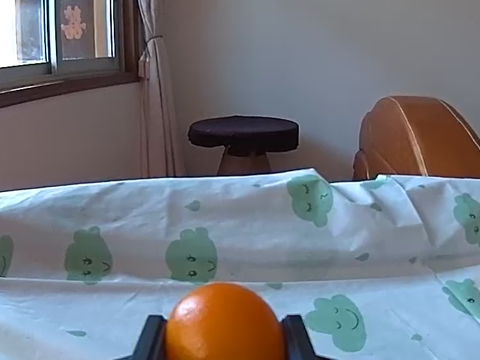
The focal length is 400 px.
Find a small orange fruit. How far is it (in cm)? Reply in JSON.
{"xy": [226, 346], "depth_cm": 10.0}
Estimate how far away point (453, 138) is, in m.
1.139
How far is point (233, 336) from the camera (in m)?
0.101
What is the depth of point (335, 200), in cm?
36.2
